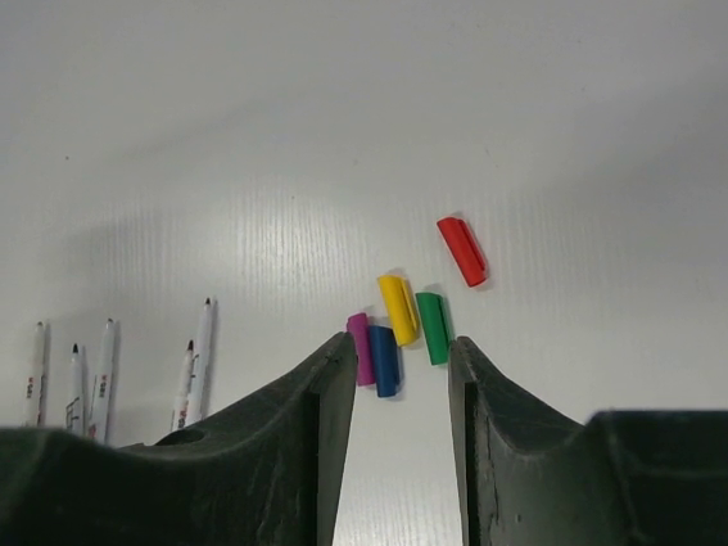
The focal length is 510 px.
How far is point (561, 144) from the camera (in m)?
0.281
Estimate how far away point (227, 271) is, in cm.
33.3
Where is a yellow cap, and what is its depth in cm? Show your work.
Pixel: (398, 299)
Endpoints: (390, 275), (411, 342)
Size in the image = √((411 - 390)² + (342 - 275)²) = 70 px
True size ≈ 4.0 cm
Distance = focal length · true size / size in the image = 510 · 4.0 / 70 = 29.1 cm
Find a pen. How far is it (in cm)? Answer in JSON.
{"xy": [32, 416], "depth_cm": 36.6}
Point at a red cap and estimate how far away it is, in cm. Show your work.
Pixel: (455, 230)
Endpoints: (448, 217), (481, 282)
Size in the image = √((481 - 448)² + (282 - 217)²) = 73 px
True size ≈ 4.1 cm
Distance = focal length · true size / size in the image = 510 · 4.1 / 73 = 28.6 cm
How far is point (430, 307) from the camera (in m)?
0.282
